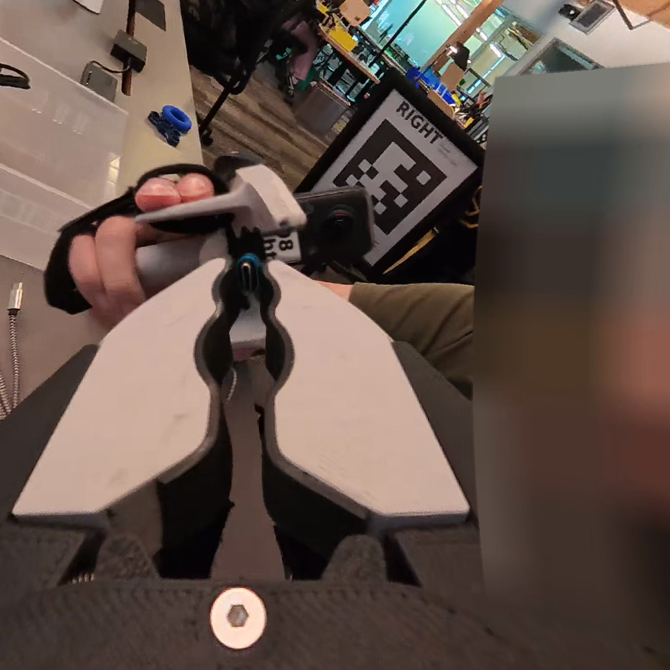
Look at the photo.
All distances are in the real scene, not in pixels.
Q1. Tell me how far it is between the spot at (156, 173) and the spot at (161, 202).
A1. Somewhere around 0.045 metres.

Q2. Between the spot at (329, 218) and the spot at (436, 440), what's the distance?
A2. 0.227 metres

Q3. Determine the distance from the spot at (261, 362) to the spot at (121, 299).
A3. Around 0.432 metres.

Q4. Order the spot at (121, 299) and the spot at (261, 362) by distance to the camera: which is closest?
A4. Looks like the spot at (121, 299).

